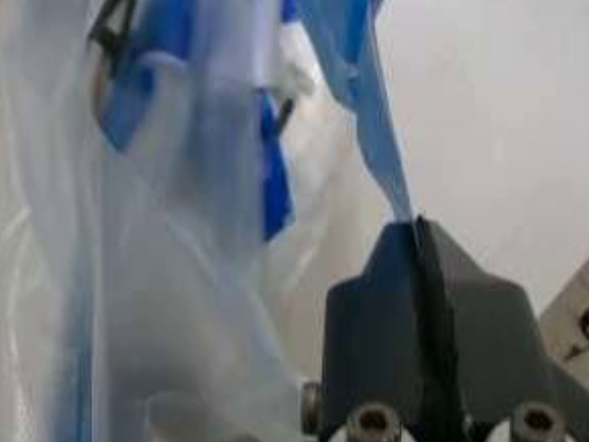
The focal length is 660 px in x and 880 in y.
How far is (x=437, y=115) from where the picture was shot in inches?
18.68

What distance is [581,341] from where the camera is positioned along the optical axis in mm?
1709

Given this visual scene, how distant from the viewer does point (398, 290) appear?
0.118m

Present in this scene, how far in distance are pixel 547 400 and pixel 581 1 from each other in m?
0.424

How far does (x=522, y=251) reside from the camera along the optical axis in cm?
59.4

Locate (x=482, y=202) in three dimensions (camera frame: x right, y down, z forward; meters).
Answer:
(0.158, -0.012, 0.541)

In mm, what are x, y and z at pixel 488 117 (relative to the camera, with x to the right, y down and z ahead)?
(148, -59, 492)

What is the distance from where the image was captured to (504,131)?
50.4 cm

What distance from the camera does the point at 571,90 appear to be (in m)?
0.501

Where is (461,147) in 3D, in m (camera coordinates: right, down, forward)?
(0.129, -0.042, 0.500)

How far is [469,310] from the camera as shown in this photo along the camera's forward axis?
4.26 inches

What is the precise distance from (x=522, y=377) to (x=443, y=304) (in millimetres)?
18

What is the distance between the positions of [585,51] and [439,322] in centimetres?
43.7

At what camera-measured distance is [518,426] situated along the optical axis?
8.3cm

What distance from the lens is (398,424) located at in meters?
0.087
